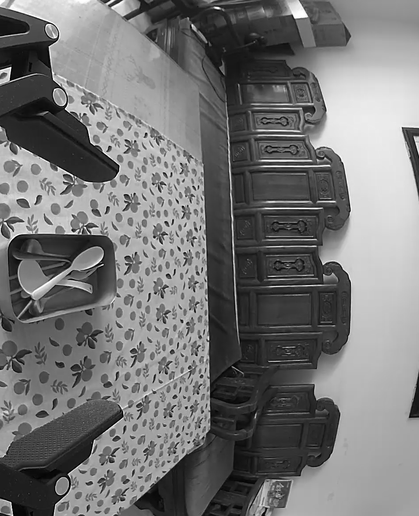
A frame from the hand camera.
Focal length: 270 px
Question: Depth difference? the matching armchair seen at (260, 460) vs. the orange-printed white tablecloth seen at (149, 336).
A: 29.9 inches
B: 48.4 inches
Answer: A

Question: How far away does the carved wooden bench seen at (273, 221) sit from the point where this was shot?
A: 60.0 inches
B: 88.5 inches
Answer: A

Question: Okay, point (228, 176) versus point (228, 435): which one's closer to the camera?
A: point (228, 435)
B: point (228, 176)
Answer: A

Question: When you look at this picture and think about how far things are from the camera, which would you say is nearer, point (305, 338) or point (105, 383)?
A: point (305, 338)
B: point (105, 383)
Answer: B

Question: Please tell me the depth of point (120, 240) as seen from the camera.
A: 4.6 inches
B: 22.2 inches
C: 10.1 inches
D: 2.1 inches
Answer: B

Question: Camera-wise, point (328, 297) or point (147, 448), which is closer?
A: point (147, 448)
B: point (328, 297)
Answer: A

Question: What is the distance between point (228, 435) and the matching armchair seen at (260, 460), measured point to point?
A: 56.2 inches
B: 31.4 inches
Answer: B

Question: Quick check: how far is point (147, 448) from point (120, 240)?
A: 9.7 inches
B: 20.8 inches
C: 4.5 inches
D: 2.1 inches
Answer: B

